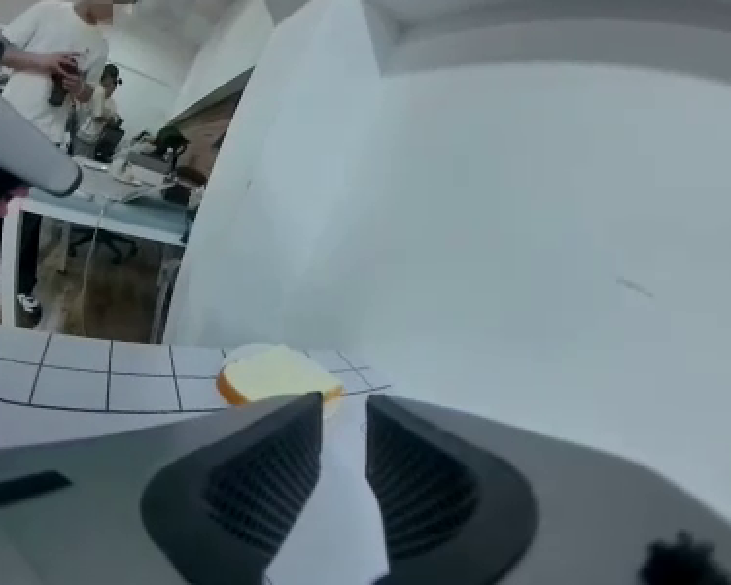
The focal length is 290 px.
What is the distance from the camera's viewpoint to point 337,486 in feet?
0.869

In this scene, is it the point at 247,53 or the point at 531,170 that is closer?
the point at 531,170

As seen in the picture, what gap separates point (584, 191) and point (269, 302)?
2.113 ft

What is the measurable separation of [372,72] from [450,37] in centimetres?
19.8

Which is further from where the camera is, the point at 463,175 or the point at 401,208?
the point at 401,208

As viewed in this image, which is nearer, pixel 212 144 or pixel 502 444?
pixel 502 444

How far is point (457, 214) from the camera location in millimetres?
435

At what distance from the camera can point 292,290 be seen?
2.318 feet

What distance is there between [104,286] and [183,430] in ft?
7.356

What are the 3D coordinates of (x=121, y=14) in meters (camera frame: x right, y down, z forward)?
(-3.793, -4.177, 2.423)

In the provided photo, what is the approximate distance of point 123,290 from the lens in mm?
1636

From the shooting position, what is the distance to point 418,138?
1.629 ft

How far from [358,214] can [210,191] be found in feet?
1.566

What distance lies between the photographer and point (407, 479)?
3.60 inches

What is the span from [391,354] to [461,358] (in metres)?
0.124

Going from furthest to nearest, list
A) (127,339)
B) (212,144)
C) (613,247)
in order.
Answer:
(212,144), (127,339), (613,247)

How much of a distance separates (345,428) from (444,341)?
0.617 ft

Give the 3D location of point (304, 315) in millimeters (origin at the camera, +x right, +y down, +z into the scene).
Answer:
(-140, 55, 669)

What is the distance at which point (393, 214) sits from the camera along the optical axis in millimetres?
523

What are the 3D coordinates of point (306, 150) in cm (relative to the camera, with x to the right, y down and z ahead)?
(-12.5, -29.9, 56.6)

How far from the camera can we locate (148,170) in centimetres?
123.3

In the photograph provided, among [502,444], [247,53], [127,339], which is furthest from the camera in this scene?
[127,339]

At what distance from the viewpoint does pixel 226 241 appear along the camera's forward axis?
1.844 feet
